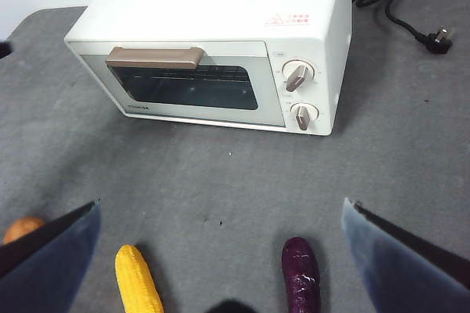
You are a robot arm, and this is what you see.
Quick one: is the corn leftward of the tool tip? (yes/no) Yes
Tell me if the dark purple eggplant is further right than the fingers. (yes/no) Yes
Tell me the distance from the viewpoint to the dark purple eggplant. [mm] 395 millimeters
